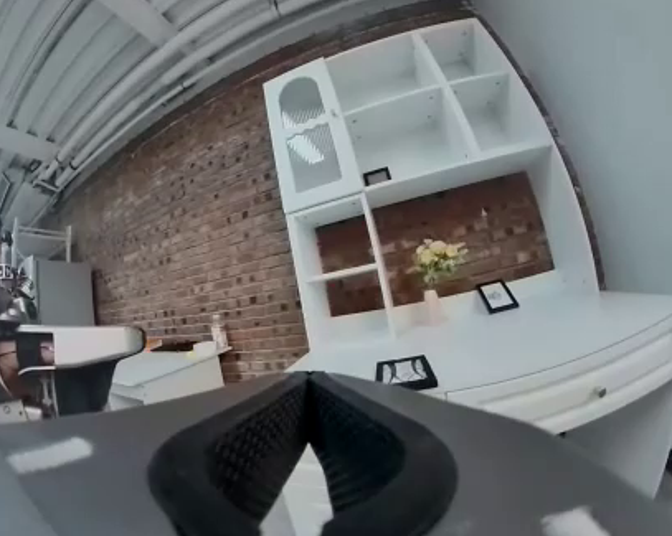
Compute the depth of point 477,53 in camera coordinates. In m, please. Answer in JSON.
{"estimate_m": 0.805}
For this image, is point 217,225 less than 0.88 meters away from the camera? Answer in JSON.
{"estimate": false}
